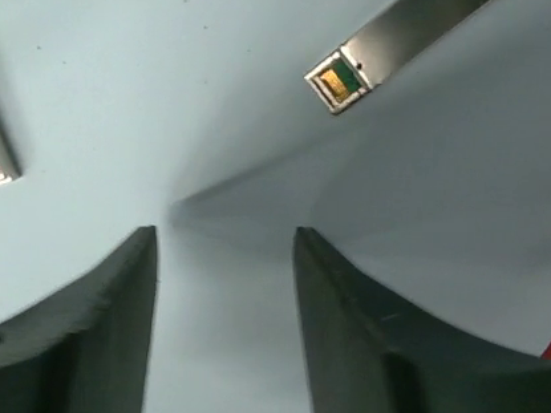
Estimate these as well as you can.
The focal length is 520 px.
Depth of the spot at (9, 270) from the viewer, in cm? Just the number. 15.5
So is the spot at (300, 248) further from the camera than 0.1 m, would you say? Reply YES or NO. YES
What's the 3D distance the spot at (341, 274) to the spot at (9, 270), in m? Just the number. 0.109
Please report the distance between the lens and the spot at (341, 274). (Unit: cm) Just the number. 10.4
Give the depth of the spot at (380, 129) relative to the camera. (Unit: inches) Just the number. 5.0
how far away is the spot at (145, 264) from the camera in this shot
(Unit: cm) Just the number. 12.0
